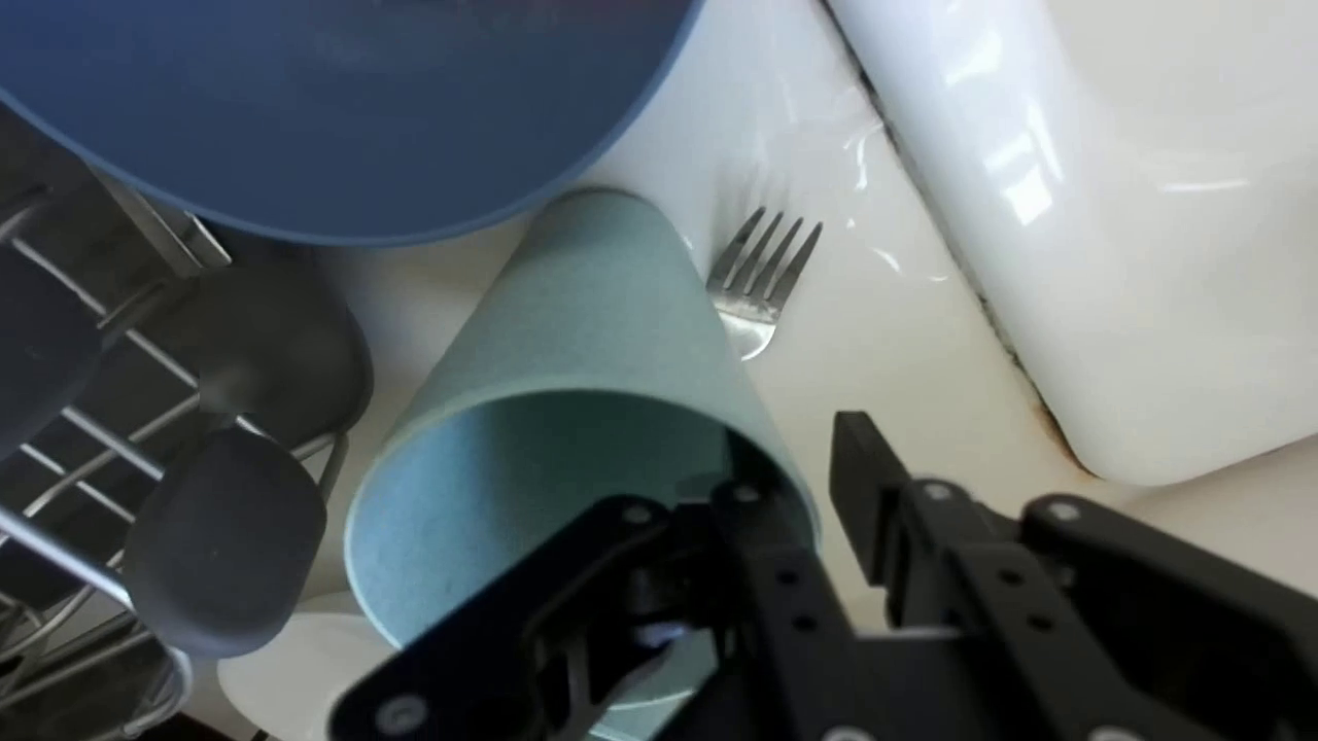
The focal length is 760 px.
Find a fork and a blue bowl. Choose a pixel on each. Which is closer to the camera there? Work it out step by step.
Fork: at (748, 286), depth: about 24.8 cm
Blue bowl: at (336, 121), depth: about 18.9 cm
Compare the depths: 18.9 < 24.8
Closer: blue bowl
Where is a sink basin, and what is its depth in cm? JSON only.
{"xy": [1105, 121], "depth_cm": 20.9}
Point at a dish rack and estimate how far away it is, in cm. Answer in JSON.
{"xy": [38, 665], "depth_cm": 28.9}
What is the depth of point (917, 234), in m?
0.240
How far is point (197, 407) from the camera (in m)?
0.229
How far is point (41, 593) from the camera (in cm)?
30.3
